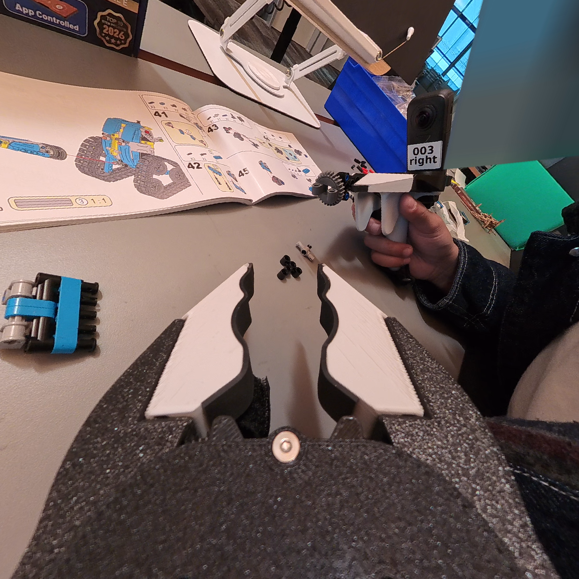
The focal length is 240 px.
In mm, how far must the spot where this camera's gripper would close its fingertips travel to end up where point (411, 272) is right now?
253

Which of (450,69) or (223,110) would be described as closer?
(223,110)

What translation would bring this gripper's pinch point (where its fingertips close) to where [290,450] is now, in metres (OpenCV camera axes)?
(0.000, 0.049, -0.100)

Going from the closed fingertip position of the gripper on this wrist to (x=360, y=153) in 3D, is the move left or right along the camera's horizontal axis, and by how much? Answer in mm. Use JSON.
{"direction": "right", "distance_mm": 162}

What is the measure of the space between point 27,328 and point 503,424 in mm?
307

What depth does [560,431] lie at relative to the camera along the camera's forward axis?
0.16 meters

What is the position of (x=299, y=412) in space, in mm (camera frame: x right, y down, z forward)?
(7, 86, 170)

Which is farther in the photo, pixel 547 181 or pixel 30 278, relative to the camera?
pixel 547 181

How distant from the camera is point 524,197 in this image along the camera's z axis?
1105mm

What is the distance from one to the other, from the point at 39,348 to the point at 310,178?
0.33 metres

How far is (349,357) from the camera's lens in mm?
77

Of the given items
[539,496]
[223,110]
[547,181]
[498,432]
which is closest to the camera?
[539,496]

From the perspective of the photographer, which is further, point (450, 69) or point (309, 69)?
point (450, 69)

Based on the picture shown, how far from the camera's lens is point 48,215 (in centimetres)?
14.0

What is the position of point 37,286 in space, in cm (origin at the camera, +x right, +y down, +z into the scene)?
(-11.9, -0.1, 11.4)

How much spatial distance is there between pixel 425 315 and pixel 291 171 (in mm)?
277

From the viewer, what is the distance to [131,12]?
0.747ft

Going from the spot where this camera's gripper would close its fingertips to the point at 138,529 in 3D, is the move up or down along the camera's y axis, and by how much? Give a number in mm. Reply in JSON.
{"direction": "down", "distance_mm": 55}

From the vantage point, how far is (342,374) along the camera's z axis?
7.2 cm

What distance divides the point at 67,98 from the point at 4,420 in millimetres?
223

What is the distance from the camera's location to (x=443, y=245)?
0.969 feet

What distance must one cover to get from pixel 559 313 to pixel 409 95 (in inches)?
21.96

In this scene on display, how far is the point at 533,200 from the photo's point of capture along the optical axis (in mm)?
1089

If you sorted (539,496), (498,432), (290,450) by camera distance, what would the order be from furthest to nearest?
(498,432) > (539,496) > (290,450)

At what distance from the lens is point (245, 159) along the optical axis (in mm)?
261

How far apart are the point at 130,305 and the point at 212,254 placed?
7.1cm

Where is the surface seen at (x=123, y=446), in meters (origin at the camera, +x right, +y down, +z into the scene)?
(-0.038, 0.035, 0.055)
